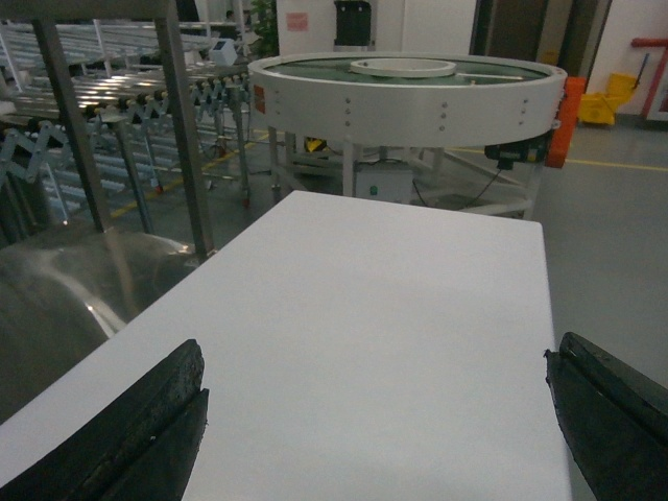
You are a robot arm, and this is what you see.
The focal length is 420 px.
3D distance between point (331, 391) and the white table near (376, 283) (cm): 21.1
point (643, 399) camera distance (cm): 7.5
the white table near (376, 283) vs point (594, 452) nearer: point (594, 452)
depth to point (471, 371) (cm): 44.7
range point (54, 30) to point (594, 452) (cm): 140.2
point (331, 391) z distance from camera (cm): 42.5
